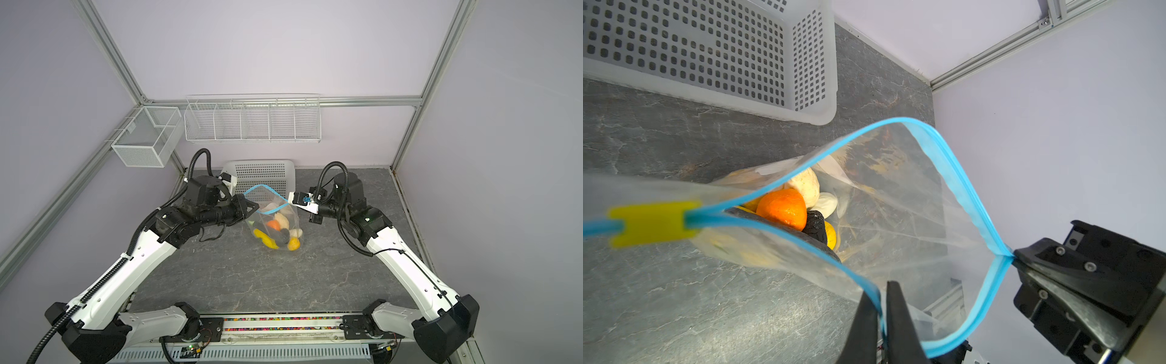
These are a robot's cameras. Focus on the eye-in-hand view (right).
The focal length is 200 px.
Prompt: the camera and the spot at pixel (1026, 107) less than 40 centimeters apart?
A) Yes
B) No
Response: B)

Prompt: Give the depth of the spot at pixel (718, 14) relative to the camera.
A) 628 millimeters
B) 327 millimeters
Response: B)

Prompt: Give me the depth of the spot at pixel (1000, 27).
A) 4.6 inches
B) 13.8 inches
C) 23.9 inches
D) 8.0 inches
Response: C)

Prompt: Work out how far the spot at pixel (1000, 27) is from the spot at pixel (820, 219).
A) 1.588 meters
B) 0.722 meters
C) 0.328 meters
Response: B)

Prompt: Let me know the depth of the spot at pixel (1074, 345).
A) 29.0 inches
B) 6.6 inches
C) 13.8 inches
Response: B)

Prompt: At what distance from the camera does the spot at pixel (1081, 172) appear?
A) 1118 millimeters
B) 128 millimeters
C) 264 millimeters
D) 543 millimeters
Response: D)

